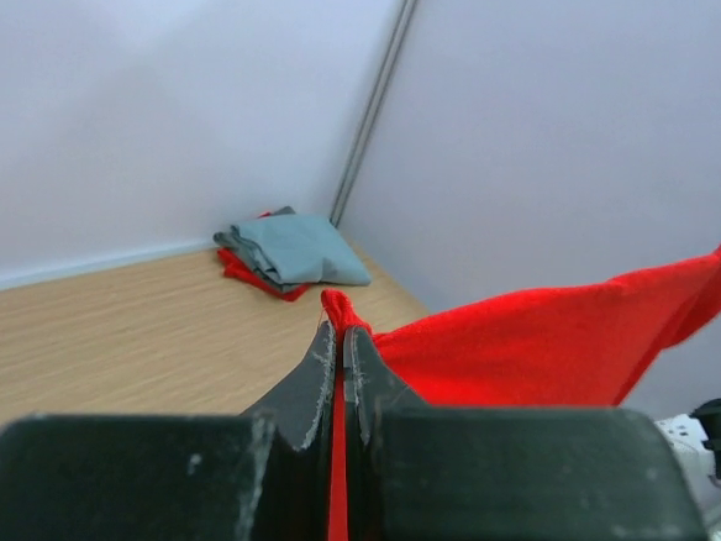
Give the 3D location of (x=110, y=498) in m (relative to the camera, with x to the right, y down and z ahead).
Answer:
(-0.016, 0.014, 0.030)

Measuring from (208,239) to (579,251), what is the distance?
0.767 meters

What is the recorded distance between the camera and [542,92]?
0.896m

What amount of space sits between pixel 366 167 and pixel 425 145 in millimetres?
190

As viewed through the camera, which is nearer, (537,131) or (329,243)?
(537,131)

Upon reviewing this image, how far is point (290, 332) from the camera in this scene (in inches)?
36.57

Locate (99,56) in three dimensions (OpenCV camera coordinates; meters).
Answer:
(-0.391, -0.321, 0.711)

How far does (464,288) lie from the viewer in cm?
109.7

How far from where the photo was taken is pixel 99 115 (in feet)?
2.502

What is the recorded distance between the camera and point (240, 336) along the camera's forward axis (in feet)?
2.894

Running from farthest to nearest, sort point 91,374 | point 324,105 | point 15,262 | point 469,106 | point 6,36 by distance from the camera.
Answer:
point 324,105
point 469,106
point 15,262
point 91,374
point 6,36

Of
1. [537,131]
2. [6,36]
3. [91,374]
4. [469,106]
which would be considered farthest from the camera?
[469,106]

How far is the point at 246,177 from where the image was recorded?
104.9 centimetres

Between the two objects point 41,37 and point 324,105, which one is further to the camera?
point 324,105

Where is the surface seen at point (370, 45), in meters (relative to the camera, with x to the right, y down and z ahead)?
(0.023, -0.497, 1.063)

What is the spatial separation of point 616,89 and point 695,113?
0.411ft

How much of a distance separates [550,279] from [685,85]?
0.392 metres

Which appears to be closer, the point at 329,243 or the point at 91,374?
the point at 91,374

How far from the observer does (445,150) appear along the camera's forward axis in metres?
1.064

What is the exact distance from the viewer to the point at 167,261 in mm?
978

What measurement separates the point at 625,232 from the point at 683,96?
0.229 metres

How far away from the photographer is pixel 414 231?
3.829 feet

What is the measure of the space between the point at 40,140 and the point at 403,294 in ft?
2.534
